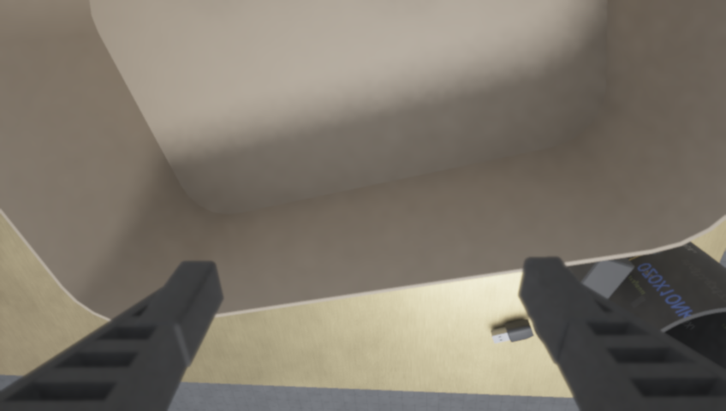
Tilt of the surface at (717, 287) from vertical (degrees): 0
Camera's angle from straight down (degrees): 29
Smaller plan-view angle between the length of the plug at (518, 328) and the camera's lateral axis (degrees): 24
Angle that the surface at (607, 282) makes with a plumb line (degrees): 90
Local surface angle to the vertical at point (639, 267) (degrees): 2
